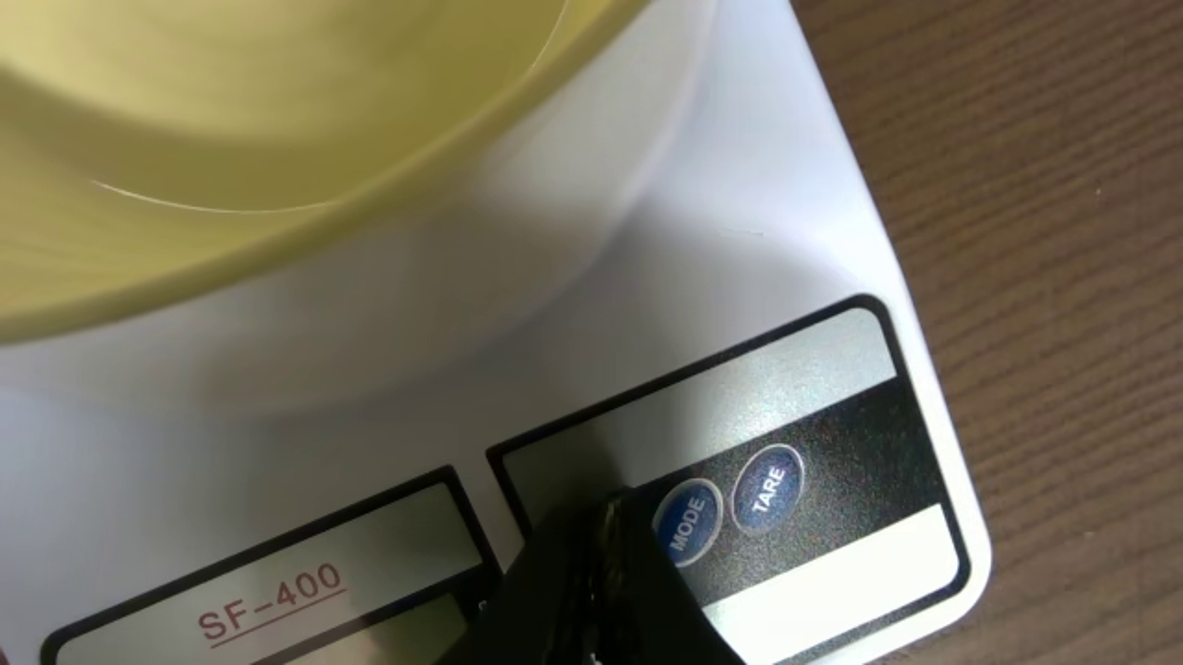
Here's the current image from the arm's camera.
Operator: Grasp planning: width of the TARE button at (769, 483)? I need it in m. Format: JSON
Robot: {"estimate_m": 0.014}
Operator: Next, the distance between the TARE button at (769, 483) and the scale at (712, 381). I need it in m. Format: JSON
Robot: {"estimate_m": 0.020}
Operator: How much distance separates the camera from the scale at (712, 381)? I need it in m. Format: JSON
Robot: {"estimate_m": 0.095}
